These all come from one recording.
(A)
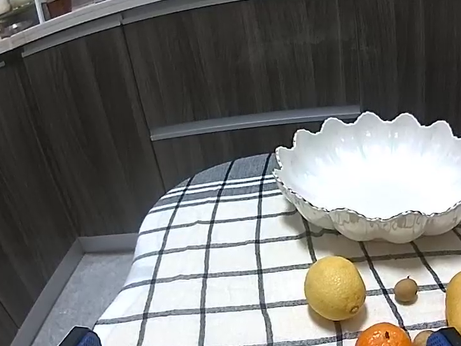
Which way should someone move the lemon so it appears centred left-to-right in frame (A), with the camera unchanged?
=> left
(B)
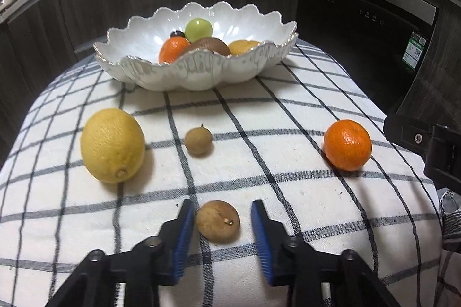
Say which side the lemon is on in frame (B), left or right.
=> left
